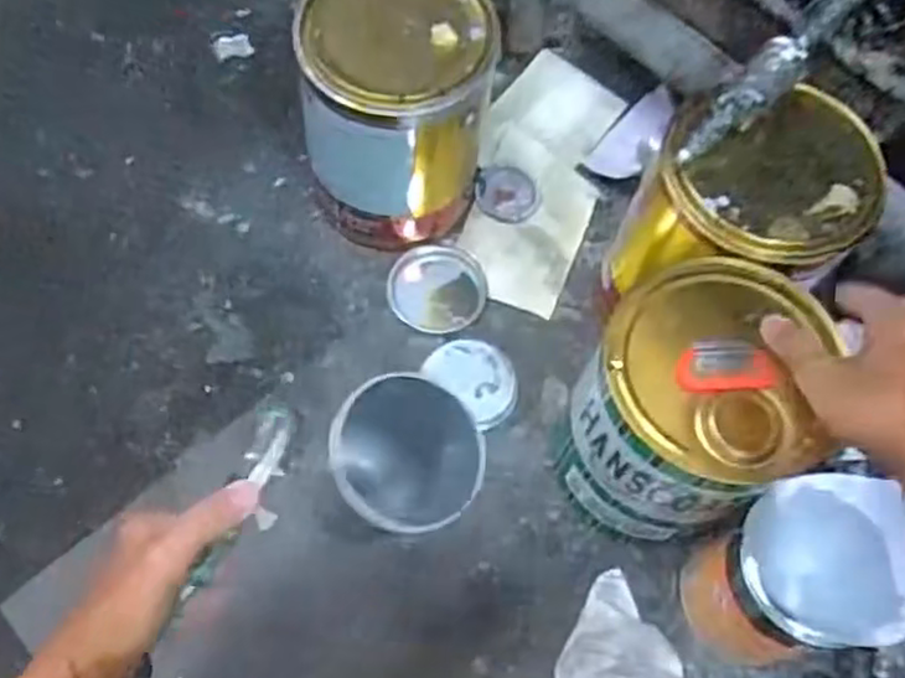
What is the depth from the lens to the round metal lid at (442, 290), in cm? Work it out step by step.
Edges: (386, 289), (487, 289)
True size parallel to the image plane: about 9.9 cm
Size in pixels = 487 - 386 = 101 px
Focal length: about 830 px
Depth = focal length * true size / size in pixels = 830 * 9.9 / 101 = 81.4 cm
